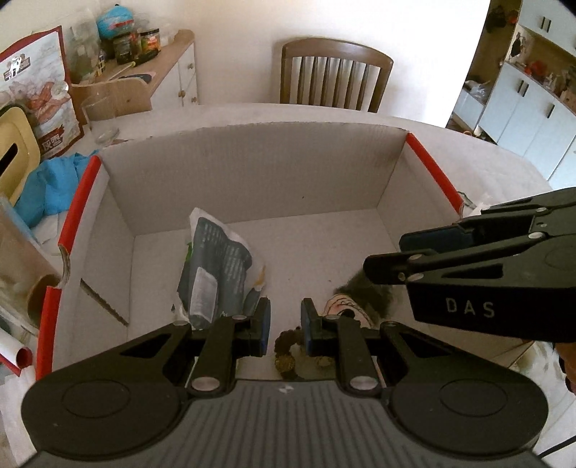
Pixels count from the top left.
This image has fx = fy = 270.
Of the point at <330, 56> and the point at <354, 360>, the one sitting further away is the point at <330, 56>.
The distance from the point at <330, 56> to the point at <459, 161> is 707 millimetres.
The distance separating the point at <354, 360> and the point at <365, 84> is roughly 1141 millimetres.
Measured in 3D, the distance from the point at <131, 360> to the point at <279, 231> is 213 millimetres.
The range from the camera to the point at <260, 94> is 1010 millimetres.
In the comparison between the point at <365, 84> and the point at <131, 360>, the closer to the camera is the point at <131, 360>.
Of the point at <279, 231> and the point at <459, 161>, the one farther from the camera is the point at <459, 161>.
